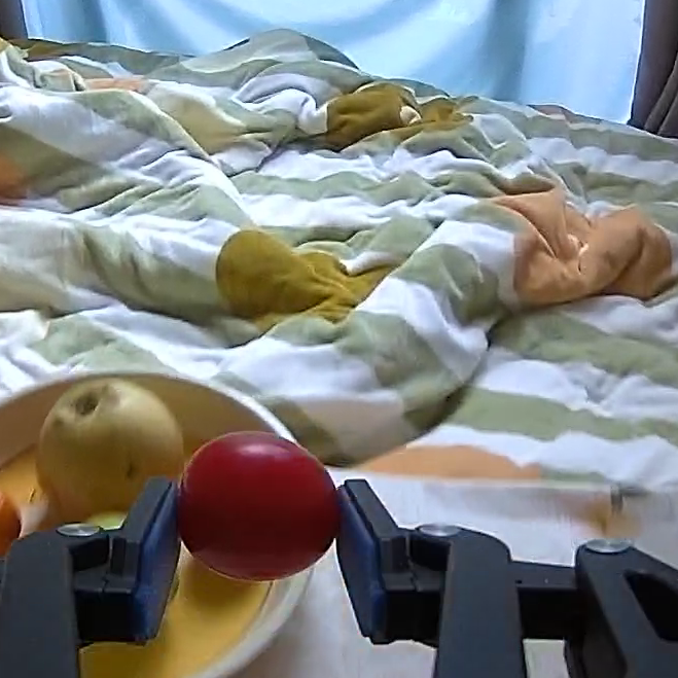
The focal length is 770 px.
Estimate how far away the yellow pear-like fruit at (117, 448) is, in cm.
35.7
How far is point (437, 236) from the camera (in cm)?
79.5
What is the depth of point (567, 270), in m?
0.792
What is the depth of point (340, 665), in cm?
30.4
